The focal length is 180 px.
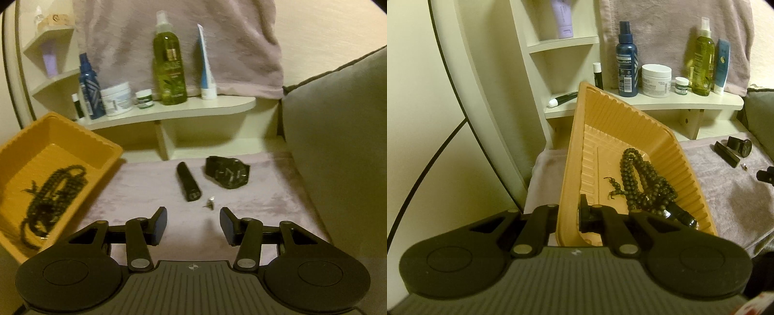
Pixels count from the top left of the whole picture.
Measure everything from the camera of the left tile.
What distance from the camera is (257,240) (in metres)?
0.070

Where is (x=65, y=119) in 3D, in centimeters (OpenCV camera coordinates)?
(-26.8, -9.9, 30.9)

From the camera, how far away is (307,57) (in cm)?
27.9

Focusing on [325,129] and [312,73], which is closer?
[325,129]

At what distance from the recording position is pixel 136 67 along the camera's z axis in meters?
0.315

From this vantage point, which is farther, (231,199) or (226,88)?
(226,88)

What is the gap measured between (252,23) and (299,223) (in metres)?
0.325

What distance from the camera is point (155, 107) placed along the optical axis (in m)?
0.317

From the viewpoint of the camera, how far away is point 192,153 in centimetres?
35.7

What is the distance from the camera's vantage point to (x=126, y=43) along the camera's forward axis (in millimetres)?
287

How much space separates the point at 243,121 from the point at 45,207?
1.326 ft

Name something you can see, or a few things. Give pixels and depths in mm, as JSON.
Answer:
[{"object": "towel", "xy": [145, 184], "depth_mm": 284}, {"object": "cream shelf", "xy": [218, 104], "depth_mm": 276}, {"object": "small silver earring", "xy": [210, 202], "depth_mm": 234}, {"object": "black watch", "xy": [227, 175], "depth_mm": 246}, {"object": "beads", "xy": [53, 191], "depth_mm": 252}, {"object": "dark cylindrical tube", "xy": [189, 182], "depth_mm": 253}]

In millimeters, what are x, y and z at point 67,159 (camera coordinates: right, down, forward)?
(-263, -14, 318)

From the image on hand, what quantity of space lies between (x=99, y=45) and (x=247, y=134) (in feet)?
1.248

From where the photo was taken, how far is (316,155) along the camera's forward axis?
186mm

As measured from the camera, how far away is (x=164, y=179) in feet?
0.953

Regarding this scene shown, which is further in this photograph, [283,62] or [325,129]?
[283,62]

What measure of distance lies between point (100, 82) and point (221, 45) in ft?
0.860
